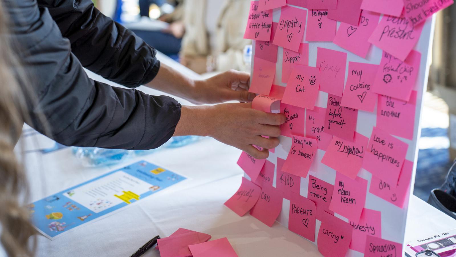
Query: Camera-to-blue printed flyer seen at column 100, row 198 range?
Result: 96.5 centimetres.
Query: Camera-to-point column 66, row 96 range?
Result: 72.7 centimetres.
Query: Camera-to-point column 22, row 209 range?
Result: 65.3 centimetres.
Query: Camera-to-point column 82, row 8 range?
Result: 95.3 centimetres.
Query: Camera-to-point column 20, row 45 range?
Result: 67.9 centimetres.
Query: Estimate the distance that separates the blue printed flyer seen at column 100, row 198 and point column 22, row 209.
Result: 31.4 centimetres.
